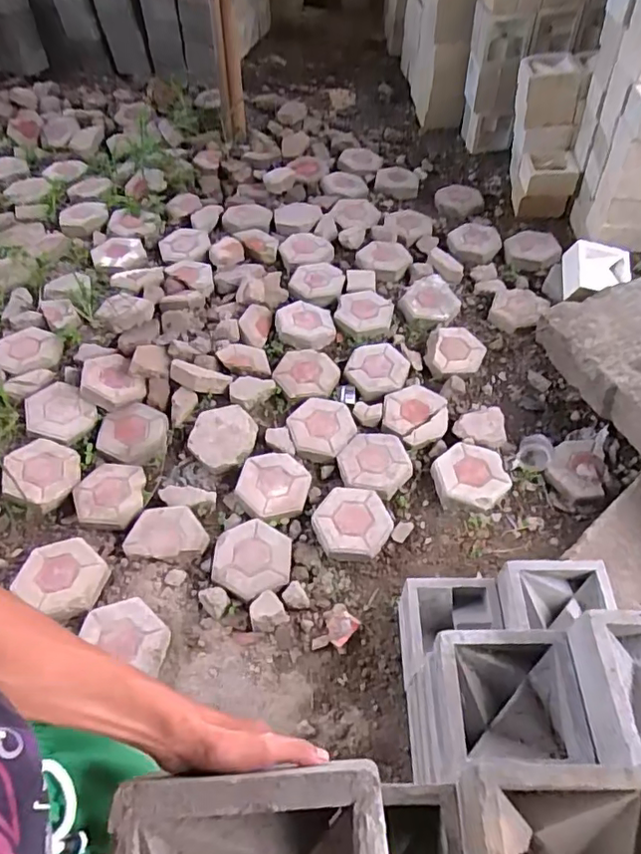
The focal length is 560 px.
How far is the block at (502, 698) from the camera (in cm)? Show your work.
Opposite edges: (407, 708), (584, 708)
Physical size ≈ 27.4 cm
Apparent size = 584 - 407 = 177 px
Distance from the camera = focal length · physical size / apparent size = 560 · 27.4 / 177 = 86.7 cm
